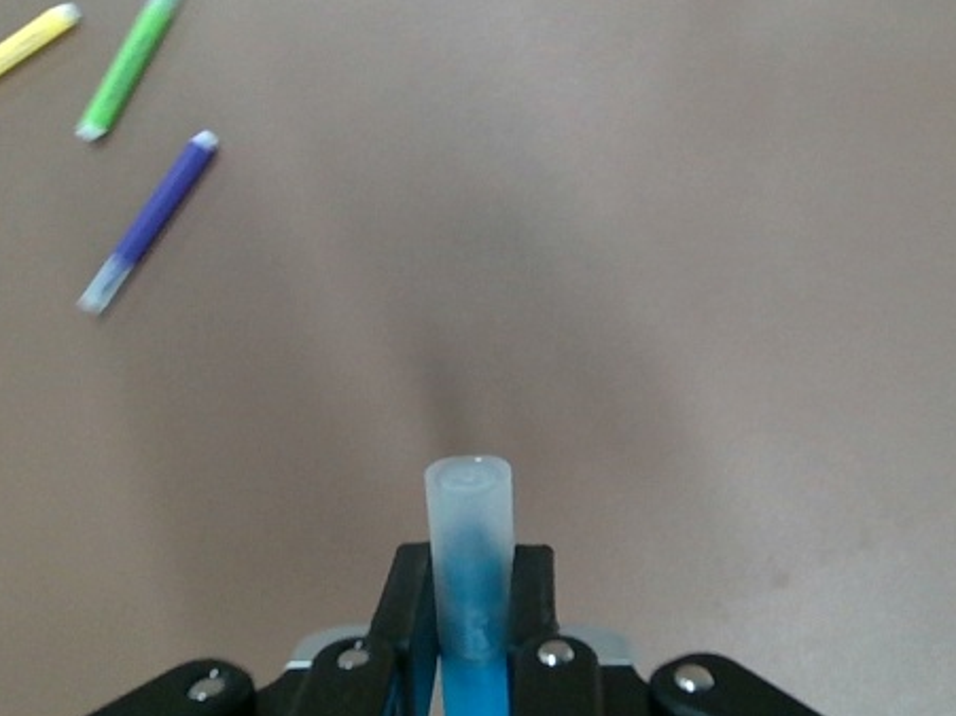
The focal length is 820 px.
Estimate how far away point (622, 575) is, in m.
0.429
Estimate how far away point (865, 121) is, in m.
0.463
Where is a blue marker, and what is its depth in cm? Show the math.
Pixel: (200, 149)
Edges: (87, 311), (211, 134)
Span in pixels = √((211 - 87)² + (311 - 134)²) = 216 px
True span ≈ 13.7 cm
Depth = focal length · true span / span in pixels = 820 · 13.7 / 216 = 52.0 cm
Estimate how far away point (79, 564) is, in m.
0.486
